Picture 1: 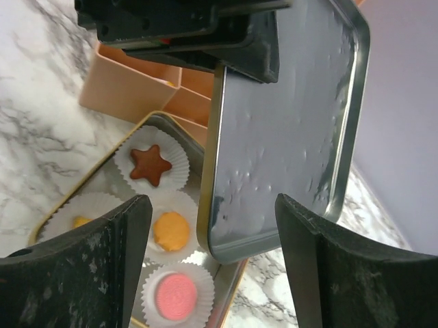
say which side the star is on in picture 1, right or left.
left

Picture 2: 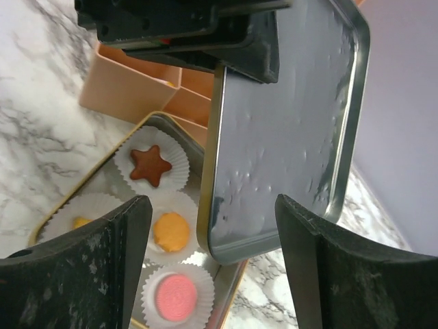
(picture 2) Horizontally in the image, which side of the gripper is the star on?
left

